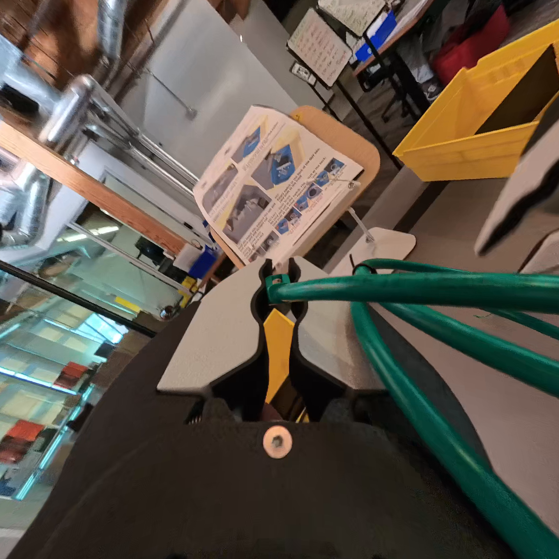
Out of the printed sheet located at [272, 187] and the spot at [509, 400], which one is the farther away?
The printed sheet located at [272, 187]
Length of the straight line joining the printed sheet located at [272, 187] and the spot at [331, 160] in metres?
Roughly 0.12 m
From this vantage point, how far off is the spot at [44, 498] in metres?
Roughly 3.39 m
How far back from the lens is the spot at [331, 160] in metres?
Roughly 0.43 m
Compute the depth of the spot at [35, 373] in camera coordinates. Use metres.
Roughly 4.60 m
Let me know the depth of the spot at [14, 189]. Use metres.
Roughly 2.23 m
